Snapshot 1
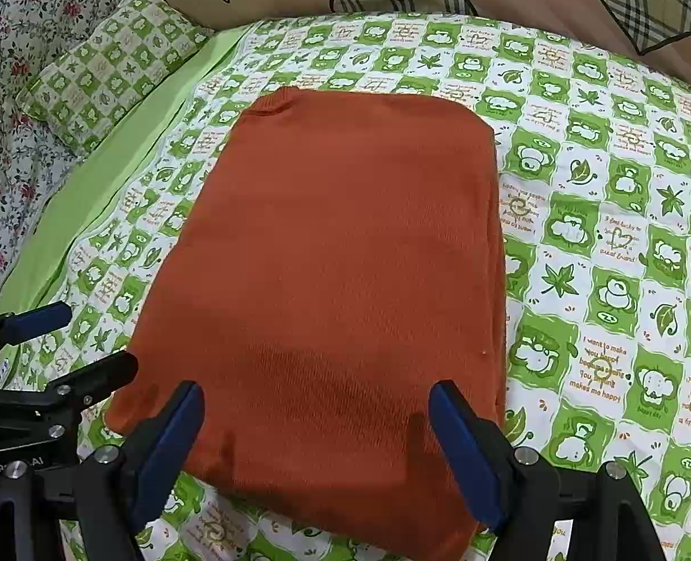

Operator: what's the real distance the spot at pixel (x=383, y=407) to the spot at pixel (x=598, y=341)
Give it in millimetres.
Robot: 121
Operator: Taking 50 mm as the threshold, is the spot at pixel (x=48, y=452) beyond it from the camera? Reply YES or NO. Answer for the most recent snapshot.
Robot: YES
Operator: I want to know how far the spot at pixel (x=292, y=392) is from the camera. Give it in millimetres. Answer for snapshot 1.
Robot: 147
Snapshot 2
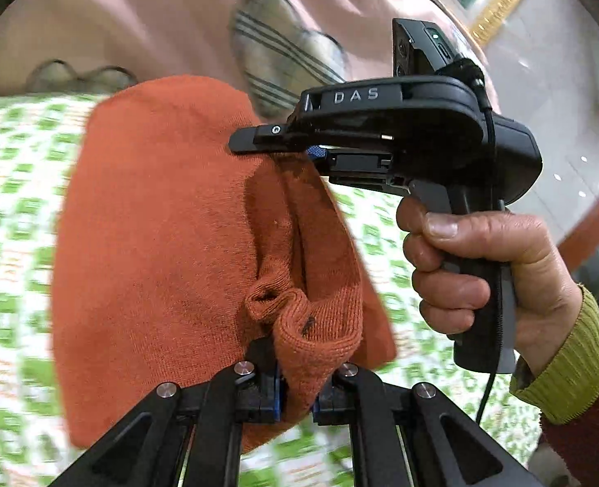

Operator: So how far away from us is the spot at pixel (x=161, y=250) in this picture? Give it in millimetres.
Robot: 109
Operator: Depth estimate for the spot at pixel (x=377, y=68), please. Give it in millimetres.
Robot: 325
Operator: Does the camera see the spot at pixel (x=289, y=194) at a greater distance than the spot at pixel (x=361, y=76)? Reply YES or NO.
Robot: NO
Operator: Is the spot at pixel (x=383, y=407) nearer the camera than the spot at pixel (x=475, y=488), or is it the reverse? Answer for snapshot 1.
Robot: spot at pixel (x=475, y=488)
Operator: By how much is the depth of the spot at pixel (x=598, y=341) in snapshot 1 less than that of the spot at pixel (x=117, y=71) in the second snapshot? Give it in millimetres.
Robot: 51
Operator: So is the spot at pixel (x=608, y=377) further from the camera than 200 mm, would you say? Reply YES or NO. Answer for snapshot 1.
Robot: NO
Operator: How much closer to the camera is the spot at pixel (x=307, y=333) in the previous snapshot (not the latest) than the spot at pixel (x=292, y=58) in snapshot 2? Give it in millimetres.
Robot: 117
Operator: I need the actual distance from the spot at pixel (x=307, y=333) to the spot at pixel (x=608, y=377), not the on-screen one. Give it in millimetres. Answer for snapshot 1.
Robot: 155
